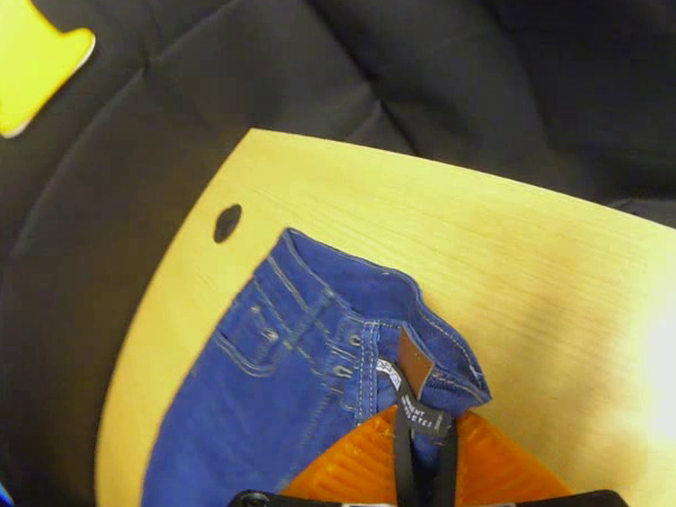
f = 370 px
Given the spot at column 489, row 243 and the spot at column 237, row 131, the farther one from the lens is the spot at column 237, row 131.
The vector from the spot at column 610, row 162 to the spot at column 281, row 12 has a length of 69.0 cm.
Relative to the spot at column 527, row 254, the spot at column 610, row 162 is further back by 34.8 cm.
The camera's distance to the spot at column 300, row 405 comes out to 23.1 cm.
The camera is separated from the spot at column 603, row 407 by 12.7 cm.
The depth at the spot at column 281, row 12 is 44.8 cm.
